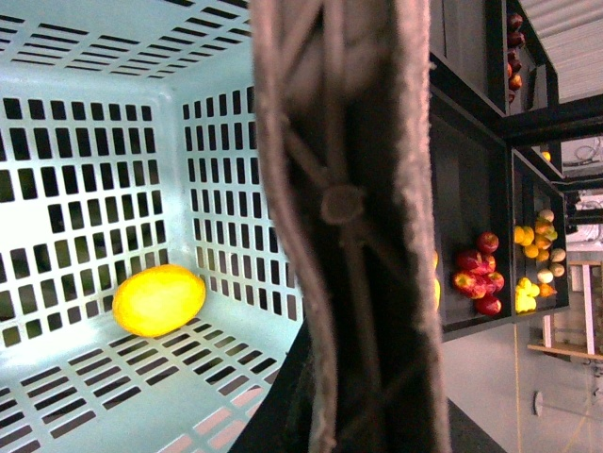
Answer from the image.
(1) Let me know how far beyond the spot at (x=215, y=43) the spot at (x=96, y=360) sits along the viewing direction.
1: 55 mm 2: 118 mm 3: 254 mm
Solution: 1: 55 mm
(2) Estimate the camera's range to the spot at (x=62, y=59).
1: 495 mm 2: 243 mm
Solution: 2: 243 mm
(3) How much distance separates the camera from the spot at (x=133, y=209)?
1: 482 mm 2: 319 mm 3: 1098 mm 4: 727 mm
Solution: 2: 319 mm
(4) The spot at (x=220, y=348) or the spot at (x=52, y=20): which one is nearer the camera?
1: the spot at (x=220, y=348) 2: the spot at (x=52, y=20)
Solution: 2: the spot at (x=52, y=20)
